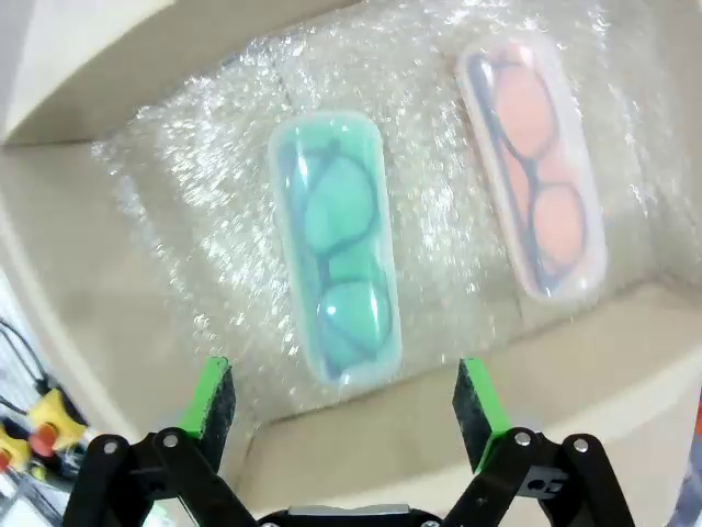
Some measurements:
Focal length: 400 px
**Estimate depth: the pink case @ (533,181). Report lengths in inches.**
8.0 inches.

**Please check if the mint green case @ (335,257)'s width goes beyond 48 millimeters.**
Yes.

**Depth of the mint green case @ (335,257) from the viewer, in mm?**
220 millimeters.

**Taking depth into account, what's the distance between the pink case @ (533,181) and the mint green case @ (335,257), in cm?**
12.0 centimeters.

